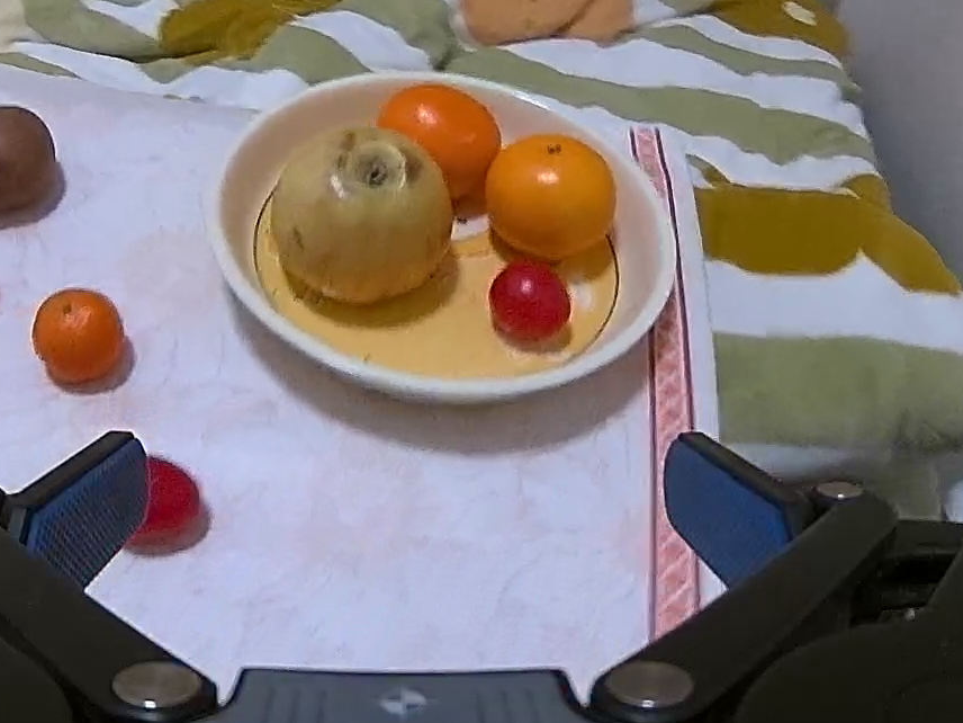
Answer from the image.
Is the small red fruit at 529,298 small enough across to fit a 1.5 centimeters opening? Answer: No
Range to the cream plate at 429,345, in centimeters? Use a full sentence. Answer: The z-distance from the camera to the cream plate at 429,345 is 33.5 centimeters.
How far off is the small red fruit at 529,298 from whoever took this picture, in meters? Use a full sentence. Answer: The camera sees the small red fruit at 529,298 at a depth of 0.328 meters.
